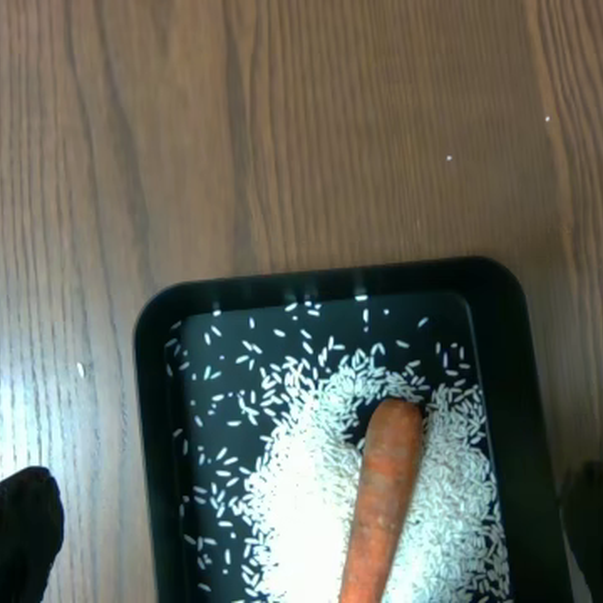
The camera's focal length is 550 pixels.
> If a tool sits on the left side of the carrot in the camera's view and pushes it sideways, will the carrot move away from the gripper?
yes
> If this photo were printed as a transparency, would the black tray seen at (463, 292) appear on the right or left when viewed face-up?
right
